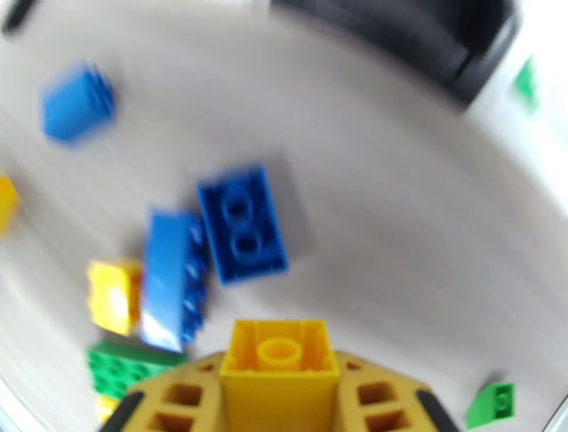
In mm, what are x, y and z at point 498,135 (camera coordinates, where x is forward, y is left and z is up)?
(125, -121, 46)

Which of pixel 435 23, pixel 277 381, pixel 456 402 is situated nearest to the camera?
pixel 277 381

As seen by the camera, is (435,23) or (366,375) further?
(435,23)

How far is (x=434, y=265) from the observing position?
0.15 metres

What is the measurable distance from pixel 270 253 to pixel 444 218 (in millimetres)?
102

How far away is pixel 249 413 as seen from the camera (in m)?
0.07

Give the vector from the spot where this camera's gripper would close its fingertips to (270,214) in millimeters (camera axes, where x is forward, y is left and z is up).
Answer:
(41, 7, 51)

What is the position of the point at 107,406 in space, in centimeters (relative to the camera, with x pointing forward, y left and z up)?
(13.2, 11.1, -12.0)

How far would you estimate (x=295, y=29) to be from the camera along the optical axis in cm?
15.5

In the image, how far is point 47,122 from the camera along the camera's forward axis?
12.2 centimetres

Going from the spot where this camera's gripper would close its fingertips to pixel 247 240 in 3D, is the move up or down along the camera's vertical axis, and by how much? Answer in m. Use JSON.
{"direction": "up", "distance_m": 0.039}

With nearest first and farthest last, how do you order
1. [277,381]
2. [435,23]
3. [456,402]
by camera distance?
1. [277,381]
2. [435,23]
3. [456,402]

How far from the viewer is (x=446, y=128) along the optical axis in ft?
0.50

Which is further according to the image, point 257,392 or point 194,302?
point 194,302

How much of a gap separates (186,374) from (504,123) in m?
0.18

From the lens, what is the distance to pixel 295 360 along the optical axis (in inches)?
3.02

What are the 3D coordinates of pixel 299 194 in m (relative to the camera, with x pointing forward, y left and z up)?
(0.153, -0.010, 0.012)

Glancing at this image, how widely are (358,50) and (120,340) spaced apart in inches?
9.10

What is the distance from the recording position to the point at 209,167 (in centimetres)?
15.3

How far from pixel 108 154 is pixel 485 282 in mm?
249

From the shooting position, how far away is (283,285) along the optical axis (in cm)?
15.1

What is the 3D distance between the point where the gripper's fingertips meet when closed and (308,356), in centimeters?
0.8

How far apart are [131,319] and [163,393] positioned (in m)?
0.08

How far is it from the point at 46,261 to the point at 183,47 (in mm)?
170

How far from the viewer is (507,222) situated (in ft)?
0.50

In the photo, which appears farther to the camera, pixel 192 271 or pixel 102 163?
pixel 102 163

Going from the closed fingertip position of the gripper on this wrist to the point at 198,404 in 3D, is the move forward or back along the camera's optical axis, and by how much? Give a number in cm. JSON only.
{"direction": "back", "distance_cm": 1.9}
